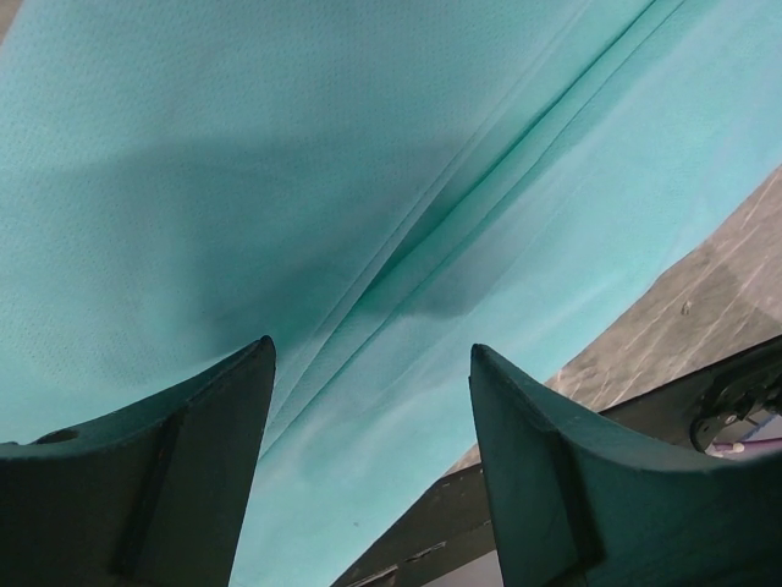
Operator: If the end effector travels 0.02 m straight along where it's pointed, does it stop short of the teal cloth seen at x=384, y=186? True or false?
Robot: True
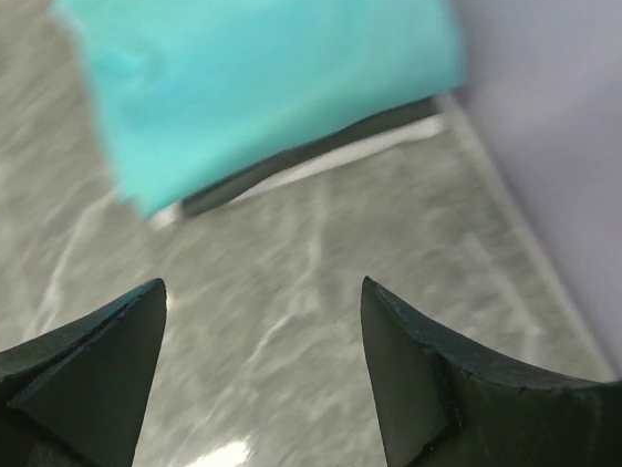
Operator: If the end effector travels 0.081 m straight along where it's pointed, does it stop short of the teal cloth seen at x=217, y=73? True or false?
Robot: True
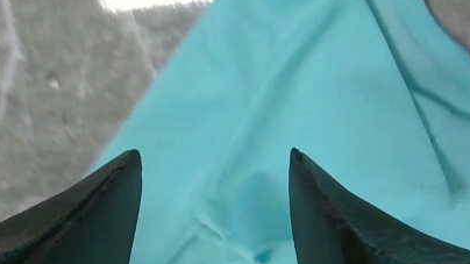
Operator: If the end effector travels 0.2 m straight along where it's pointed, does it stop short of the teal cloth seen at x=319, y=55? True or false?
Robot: False
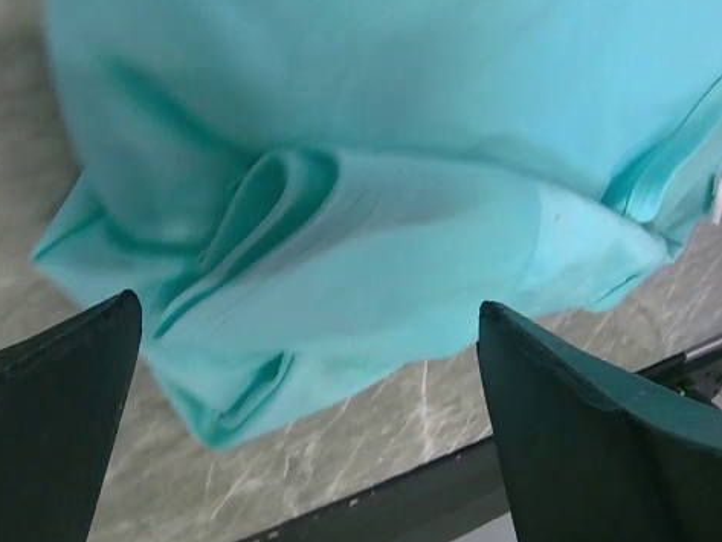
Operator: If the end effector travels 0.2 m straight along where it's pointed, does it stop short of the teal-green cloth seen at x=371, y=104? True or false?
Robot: False
